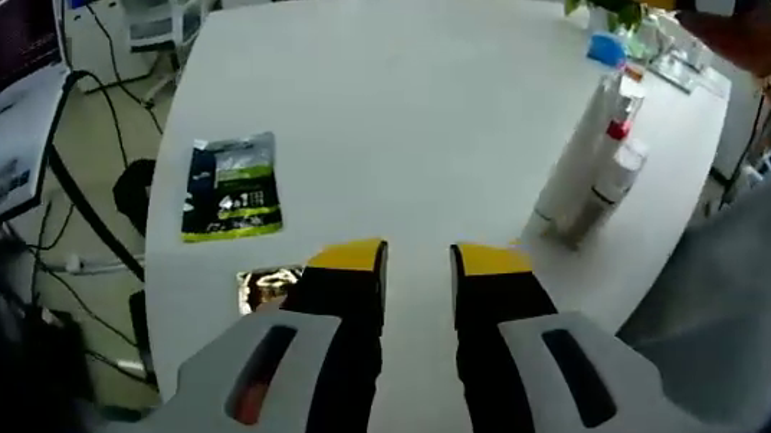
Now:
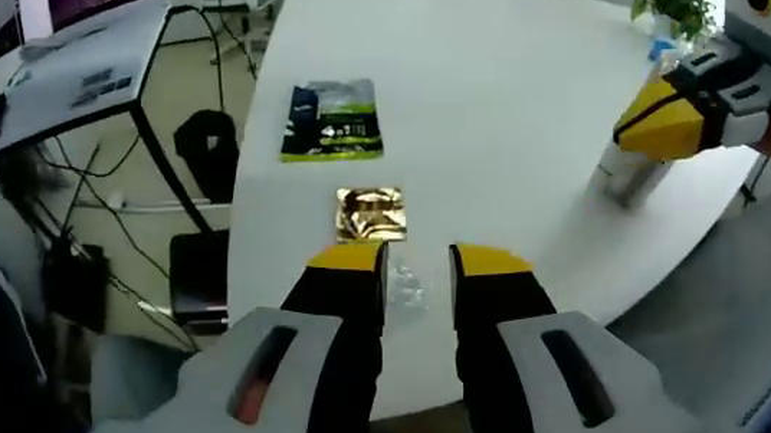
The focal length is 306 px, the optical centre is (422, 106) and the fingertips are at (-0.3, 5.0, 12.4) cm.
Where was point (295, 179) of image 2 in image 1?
[197, 262]
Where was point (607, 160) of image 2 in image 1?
[546, 201]
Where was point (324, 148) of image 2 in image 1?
[222, 224]
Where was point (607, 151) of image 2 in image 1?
[547, 190]
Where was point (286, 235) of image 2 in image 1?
[196, 325]
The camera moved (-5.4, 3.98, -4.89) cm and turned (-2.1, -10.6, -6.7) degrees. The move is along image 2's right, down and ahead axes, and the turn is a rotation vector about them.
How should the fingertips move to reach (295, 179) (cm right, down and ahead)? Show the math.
Same point in image 1: (197, 262)
Lens distortion: too large to triangulate
Depth ≈ 29.0 cm
Right of the camera ≈ -13.1 cm
Down from the camera ≈ 7.5 cm
Offset = (right, down, depth) - fingertips = (-13.1, 7.5, 29.0) - (-0.3, 5.0, 12.4) = (-12.8, 2.5, 16.6) cm
Between the fingers? no
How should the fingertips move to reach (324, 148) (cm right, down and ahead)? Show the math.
Same point in image 1: (222, 224)
Lens distortion: too large to triangulate
Depth ≈ 32.9 cm
Right of the camera ≈ -11.1 cm
Down from the camera ≈ 4.7 cm
Offset = (right, down, depth) - fingertips = (-11.1, 4.7, 32.9) - (-0.3, 5.0, 12.4) = (-10.8, -0.3, 20.5) cm
Between the fingers? no
